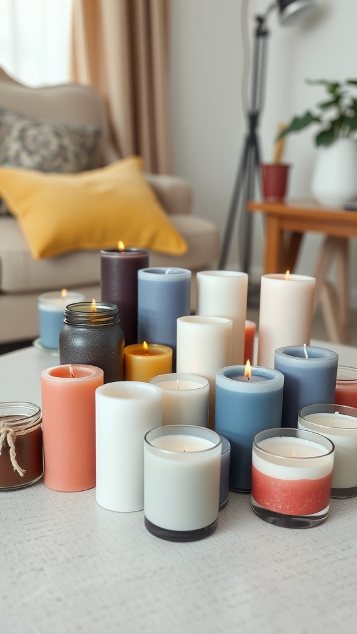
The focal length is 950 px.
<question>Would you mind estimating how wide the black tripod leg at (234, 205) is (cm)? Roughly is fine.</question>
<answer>The black tripod leg at (234, 205): about 3 cm.</answer>
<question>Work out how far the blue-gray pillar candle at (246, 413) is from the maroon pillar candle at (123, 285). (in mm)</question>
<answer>roughly 297 mm</answer>
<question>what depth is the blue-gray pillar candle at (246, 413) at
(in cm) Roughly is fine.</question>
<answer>I'd say 102 cm.</answer>
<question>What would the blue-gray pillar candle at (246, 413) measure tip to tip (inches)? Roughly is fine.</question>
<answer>It measures roughly 5 in.</answer>
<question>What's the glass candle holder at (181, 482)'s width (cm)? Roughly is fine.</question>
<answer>Maybe 7 cm.</answer>
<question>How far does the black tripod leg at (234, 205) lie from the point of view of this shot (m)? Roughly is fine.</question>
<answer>Its depth is about 3.70 m.</answer>
